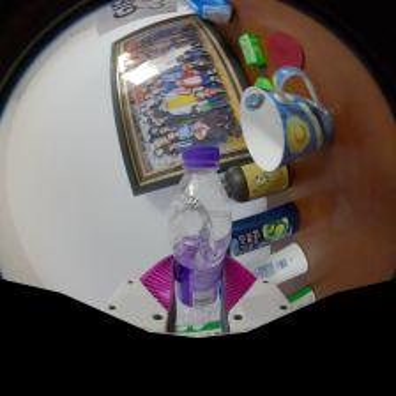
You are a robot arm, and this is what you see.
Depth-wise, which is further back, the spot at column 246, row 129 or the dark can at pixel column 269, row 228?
I think the dark can at pixel column 269, row 228.
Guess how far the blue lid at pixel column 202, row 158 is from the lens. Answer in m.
Looks like 0.09 metres.
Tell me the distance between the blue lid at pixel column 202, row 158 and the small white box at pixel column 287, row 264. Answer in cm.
~29 centimetres
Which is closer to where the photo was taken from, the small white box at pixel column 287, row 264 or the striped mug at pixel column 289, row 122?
The striped mug is nearer the lens.
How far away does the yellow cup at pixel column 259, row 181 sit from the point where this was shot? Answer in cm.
I'd estimate 25 centimetres.
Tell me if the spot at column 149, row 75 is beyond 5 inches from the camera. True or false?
True.
